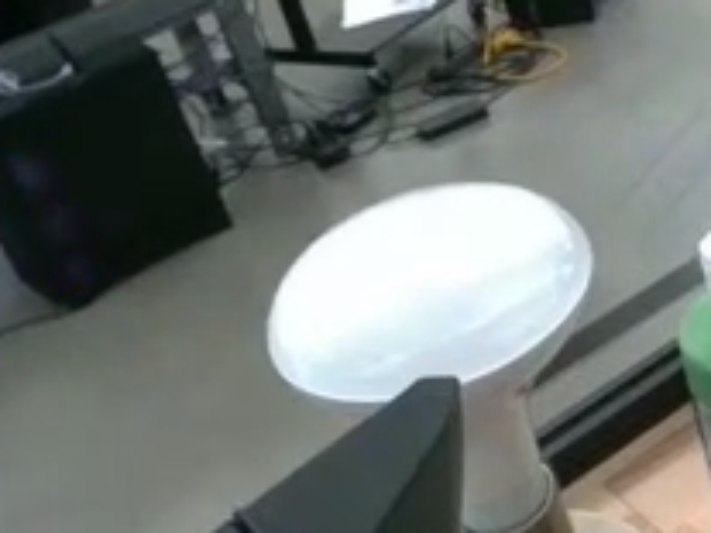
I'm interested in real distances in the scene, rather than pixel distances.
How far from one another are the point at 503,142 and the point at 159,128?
81.6 cm

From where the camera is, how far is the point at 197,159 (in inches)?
108.46

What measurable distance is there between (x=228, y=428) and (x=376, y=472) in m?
2.075

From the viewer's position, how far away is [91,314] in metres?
2.697

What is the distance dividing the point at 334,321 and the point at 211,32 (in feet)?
9.517

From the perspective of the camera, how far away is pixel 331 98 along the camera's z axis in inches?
128.64

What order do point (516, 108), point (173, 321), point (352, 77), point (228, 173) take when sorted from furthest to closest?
1. point (352, 77)
2. point (228, 173)
3. point (516, 108)
4. point (173, 321)

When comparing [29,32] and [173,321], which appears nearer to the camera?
[173,321]

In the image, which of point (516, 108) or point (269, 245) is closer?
point (269, 245)

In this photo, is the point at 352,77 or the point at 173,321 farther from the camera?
the point at 352,77

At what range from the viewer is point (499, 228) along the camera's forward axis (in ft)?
1.048

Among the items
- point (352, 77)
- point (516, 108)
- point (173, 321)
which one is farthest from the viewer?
point (352, 77)

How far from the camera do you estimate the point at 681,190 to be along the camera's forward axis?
2282 millimetres

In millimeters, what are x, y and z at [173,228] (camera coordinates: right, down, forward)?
(-423, -93, 2774)

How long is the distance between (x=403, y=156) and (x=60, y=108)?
0.830 meters

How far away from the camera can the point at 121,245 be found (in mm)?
2719

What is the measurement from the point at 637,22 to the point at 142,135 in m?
1.422

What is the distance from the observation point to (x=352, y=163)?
9.630ft

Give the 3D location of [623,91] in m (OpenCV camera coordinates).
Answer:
(0.687, -0.449, 2.771)

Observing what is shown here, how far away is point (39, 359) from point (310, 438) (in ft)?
2.808

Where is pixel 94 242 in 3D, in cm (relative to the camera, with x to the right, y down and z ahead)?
(-58.5, -5.8, 268.4)

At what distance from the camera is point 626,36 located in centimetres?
306.6

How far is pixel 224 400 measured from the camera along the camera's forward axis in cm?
221.1
